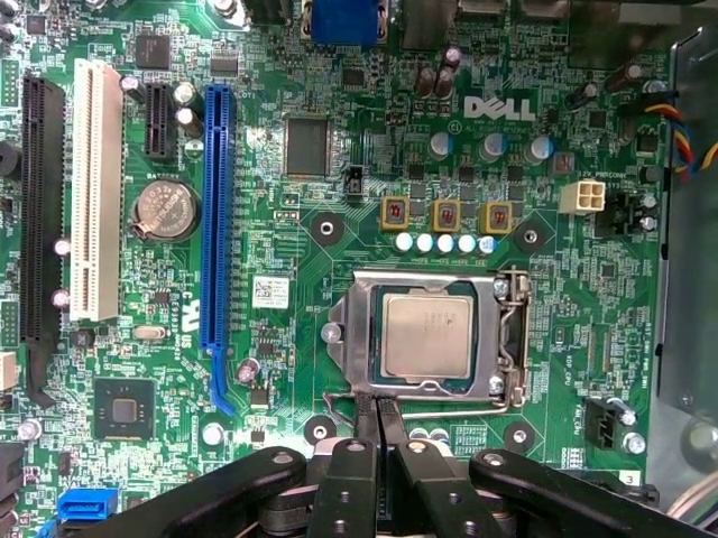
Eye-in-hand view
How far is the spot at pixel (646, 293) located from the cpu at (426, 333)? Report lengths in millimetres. 86 millimetres
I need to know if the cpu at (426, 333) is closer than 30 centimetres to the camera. yes
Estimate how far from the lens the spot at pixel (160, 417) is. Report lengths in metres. 0.163 metres
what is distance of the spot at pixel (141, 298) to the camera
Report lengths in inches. 6.3 inches
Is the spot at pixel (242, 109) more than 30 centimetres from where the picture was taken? no
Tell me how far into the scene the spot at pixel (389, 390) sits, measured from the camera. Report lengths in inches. 6.2 inches
